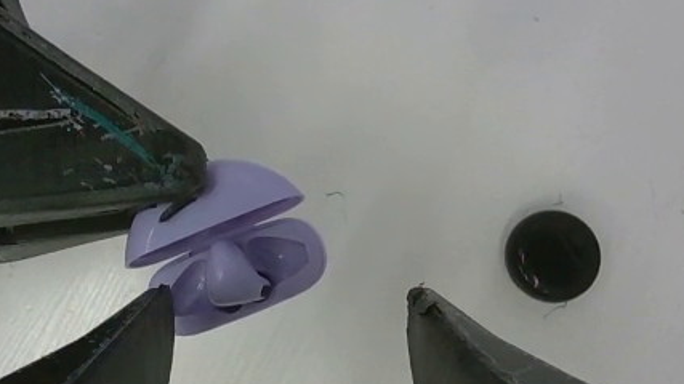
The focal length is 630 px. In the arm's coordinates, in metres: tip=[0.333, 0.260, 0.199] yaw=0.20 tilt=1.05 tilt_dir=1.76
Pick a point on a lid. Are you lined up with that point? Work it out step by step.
Lid: at (245, 194)
Going straight down, the gripper lands at: (289, 302)
Offset right in the image: about -0.010 m
Offset up in the image: about 0.025 m
Image right, in the arm's axes = (cos(yaw), sin(yaw)) = (cos(0.20), sin(0.20)) = (0.980, 0.199)
Image up, in the arm's axes = (-sin(yaw), cos(yaw)) = (-0.199, 0.980)
Move = offset right * image right + offset up * image up = -0.010 * (0.980, 0.199) + 0.025 * (-0.199, 0.980) = (-0.015, 0.023) m
Goal = tip + move = (0.333, 0.260) + (-0.015, 0.023) = (0.318, 0.283) m
Distance to move = sqrt((-0.015)^2 + 0.023^2) = 0.027 m
Lined up (within 0.02 m)? 0.027 >= 0.02, so no
